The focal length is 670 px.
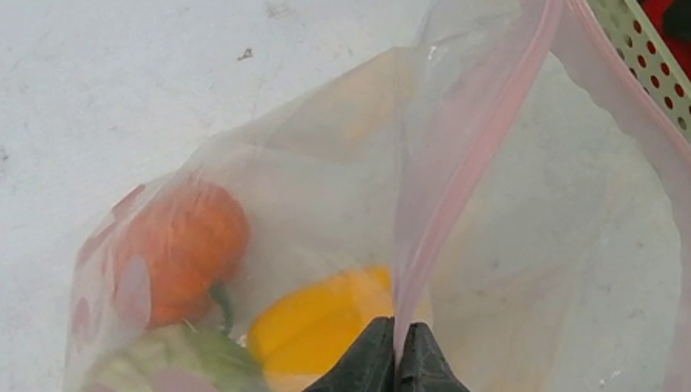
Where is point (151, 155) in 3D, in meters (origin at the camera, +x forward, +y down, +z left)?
(0.435, -0.024, 0.118)

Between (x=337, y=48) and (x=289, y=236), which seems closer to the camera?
(x=289, y=236)

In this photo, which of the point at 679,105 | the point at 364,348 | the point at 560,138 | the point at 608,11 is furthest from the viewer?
the point at 560,138

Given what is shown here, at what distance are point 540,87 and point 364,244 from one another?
0.526 feet

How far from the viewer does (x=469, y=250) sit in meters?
0.41

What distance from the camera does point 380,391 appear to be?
0.333ft

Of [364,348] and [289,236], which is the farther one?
[289,236]

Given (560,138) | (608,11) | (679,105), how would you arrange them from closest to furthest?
1. (679,105)
2. (608,11)
3. (560,138)

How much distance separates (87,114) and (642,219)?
0.36m

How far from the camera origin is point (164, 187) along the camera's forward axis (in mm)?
425

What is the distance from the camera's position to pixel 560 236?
1.337 ft

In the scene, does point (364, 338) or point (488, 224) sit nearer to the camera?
point (364, 338)

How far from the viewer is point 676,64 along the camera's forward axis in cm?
35.1

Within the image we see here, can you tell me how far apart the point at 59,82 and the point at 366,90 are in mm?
194

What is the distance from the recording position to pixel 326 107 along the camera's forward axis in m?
0.44

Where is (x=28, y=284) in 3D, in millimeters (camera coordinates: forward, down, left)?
(410, 53, 184)

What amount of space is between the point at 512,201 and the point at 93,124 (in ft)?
0.88

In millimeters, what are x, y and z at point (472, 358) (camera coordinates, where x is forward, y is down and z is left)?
(384, 97, -76)

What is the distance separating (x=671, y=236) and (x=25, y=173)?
40.4 centimetres

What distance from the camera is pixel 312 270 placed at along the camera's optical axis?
1.307 ft

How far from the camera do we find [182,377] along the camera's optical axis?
30.2cm

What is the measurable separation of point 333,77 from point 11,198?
0.21m

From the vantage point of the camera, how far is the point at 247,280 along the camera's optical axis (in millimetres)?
394
